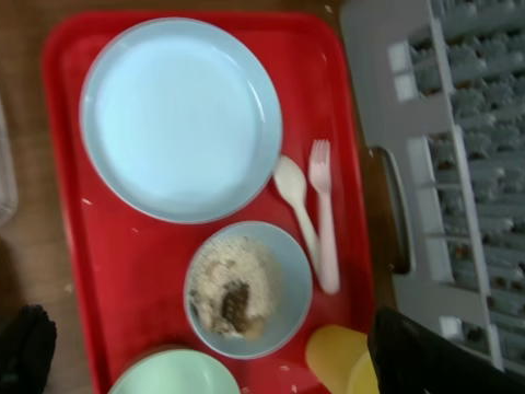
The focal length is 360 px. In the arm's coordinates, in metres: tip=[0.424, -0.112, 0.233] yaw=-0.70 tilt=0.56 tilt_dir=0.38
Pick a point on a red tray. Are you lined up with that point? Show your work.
Red tray: pixel (131, 251)
Spot straight below the gripper: (136, 242)
Error right in the picture ≈ -0.004 m
Error up in the picture ≈ -0.008 m
Picture right, in the arm's axes = (cos(yaw), sin(yaw)) = (cos(-0.70), sin(-0.70)) = (0.765, -0.644)
Picture up, in the arm's axes = (-sin(yaw), cos(yaw)) = (0.644, 0.765)
Move = error right × picture right + error up × picture up = -0.004 × (0.765, -0.644) + (-0.008) × (0.644, 0.765) = (-0.008, -0.004) m
New position = tip + move = (0.424, -0.112) + (-0.008, -0.004) = (0.416, -0.116) m
Length of the move = √((-0.008)² + (-0.004)²) = 0.009 m
Lined up (within 0.02 m)? 0.009 < 0.02, so yes
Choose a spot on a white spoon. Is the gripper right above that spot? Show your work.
White spoon: pixel (290, 178)
Spot straight below the gripper: (136, 242)
Error right in the picture ≈ 0.154 m
Error up in the picture ≈ 0.063 m
Picture right, in the arm's axes = (cos(yaw), sin(yaw)) = (cos(-0.70), sin(-0.70)) = (0.765, -0.644)
Picture up, in the arm's axes = (-sin(yaw), cos(yaw)) = (0.644, 0.765)
Move = error right × picture right + error up × picture up = 0.154 × (0.765, -0.644) + 0.063 × (0.644, 0.765) = (0.158, -0.051) m
New position = tip + move = (0.424, -0.112) + (0.158, -0.051) = (0.582, -0.163) m
Length of the move = √(0.158² + (-0.051)²) = 0.166 m
Lined up (within 0.02 m)? 0.166 ≥ 0.02, so no
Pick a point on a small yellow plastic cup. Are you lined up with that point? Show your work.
Small yellow plastic cup: pixel (338, 359)
Spot straight below the gripper: (136, 242)
Error right in the picture ≈ 0.180 m
Error up in the picture ≈ -0.106 m
Picture right, in the arm's axes = (cos(yaw), sin(yaw)) = (cos(-0.70), sin(-0.70)) = (0.765, -0.644)
Picture up, in the arm's axes = (-sin(yaw), cos(yaw)) = (0.644, 0.765)
Move = error right × picture right + error up × picture up = 0.180 × (0.765, -0.644) + (-0.106) × (0.644, 0.765) = (0.069, -0.197) m
New position = tip + move = (0.424, -0.112) + (0.069, -0.197) = (0.493, -0.309) m
Length of the move = √(0.069² + (-0.197)²) = 0.209 m
Lined up (within 0.02 m)? 0.209 ≥ 0.02, so no
